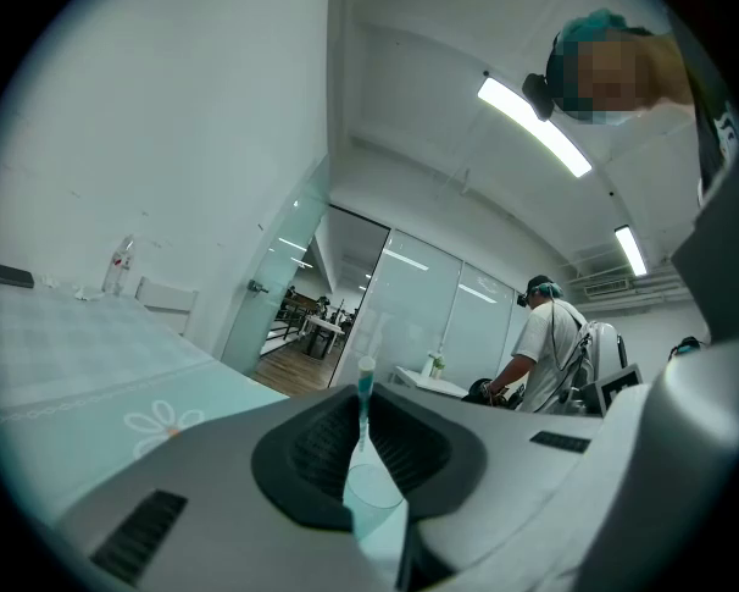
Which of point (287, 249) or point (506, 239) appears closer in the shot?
point (287, 249)

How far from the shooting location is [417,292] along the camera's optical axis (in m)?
2.190

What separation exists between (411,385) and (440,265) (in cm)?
152.2

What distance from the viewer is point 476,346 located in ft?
7.376

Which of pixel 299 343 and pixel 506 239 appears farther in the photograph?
pixel 299 343

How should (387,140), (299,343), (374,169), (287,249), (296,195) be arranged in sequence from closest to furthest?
(296,195) → (287,249) → (387,140) → (374,169) → (299,343)

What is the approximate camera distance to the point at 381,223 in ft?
7.294

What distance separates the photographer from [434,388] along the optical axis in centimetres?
146.5

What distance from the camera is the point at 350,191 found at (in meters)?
2.209

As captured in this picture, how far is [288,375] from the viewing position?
2.336 m

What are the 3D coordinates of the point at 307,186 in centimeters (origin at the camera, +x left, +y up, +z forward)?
(54.1, 96.7, 142.9)

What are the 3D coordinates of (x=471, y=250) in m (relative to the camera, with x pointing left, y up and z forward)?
(-1.449, 0.638, 2.389)

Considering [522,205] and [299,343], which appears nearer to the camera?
[522,205]

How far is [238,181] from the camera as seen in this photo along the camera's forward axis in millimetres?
743

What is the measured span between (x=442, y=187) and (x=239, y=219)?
2.637 meters

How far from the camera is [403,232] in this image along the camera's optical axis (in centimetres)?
225.2

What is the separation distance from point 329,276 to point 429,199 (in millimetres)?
2207

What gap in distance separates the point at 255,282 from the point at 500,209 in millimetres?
3424

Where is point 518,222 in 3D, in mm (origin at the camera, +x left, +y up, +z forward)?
(-2526, 1224, 2490)

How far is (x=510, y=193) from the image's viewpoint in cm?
200.0

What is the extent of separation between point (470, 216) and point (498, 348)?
199.4 centimetres

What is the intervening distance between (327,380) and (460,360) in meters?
2.006

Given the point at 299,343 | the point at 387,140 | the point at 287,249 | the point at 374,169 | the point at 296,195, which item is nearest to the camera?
the point at 296,195
